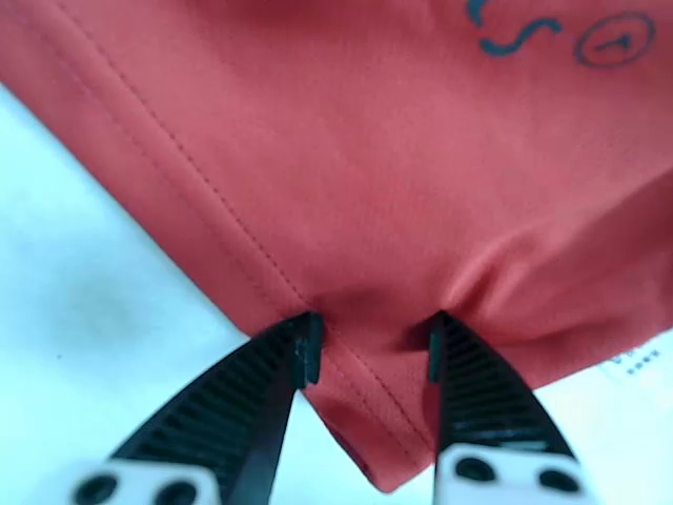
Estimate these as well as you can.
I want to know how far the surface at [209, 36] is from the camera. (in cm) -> 10.7 centimeters.
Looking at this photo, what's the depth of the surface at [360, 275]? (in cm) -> 13.0 centimeters.
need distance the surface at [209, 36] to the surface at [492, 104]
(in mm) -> 67 millimeters.
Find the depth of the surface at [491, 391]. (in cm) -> 9.5 centimeters.
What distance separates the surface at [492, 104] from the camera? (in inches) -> 4.5 inches.
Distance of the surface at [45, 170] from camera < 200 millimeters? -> Yes.
